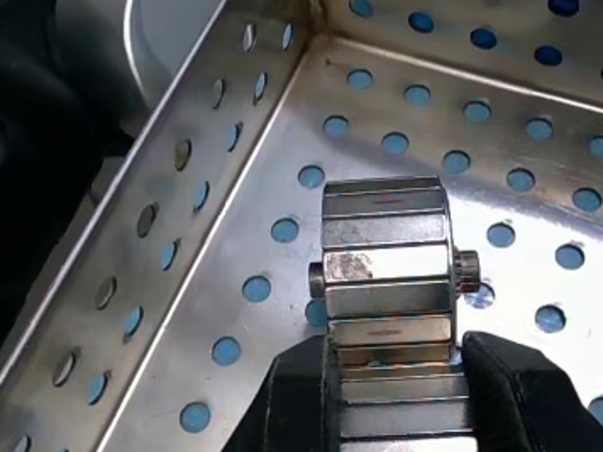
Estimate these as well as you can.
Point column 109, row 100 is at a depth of 29.3cm.
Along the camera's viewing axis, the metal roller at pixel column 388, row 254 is 9.5cm out.
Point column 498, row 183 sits 15.0cm from the camera.
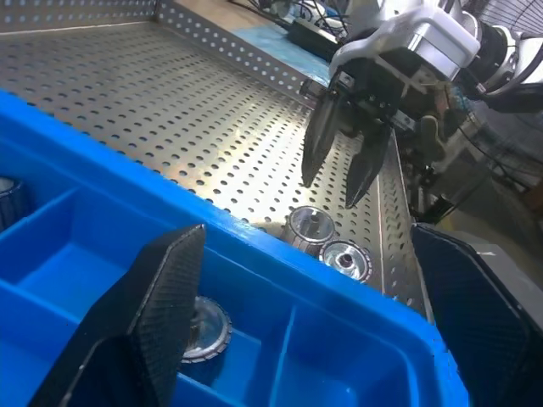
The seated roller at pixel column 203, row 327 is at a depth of 13.6cm.
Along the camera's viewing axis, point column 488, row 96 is 31.6cm out.
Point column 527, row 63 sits 29.4cm from the camera.
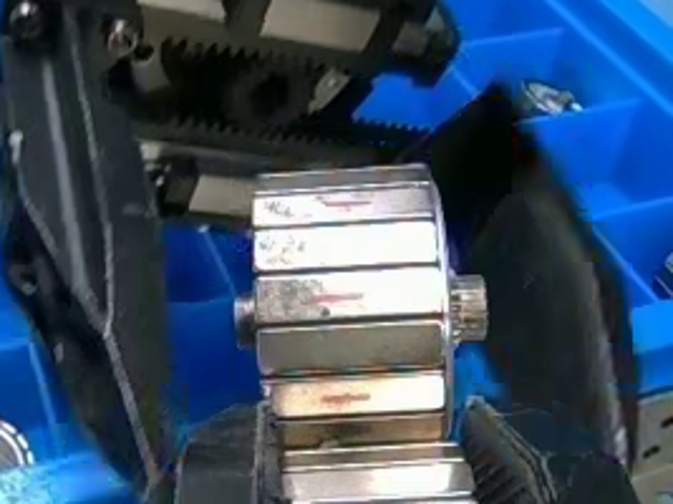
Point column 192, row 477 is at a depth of 8.0cm.
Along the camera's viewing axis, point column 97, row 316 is 11.8cm out.
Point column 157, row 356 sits 11.7cm from the camera.
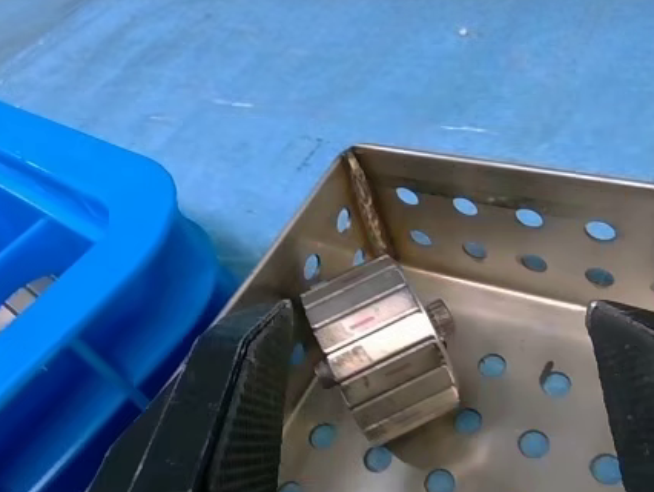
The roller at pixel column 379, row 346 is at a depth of 11.3cm.
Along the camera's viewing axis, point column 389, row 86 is 21.7cm out.
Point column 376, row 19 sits 25.3cm from the camera.
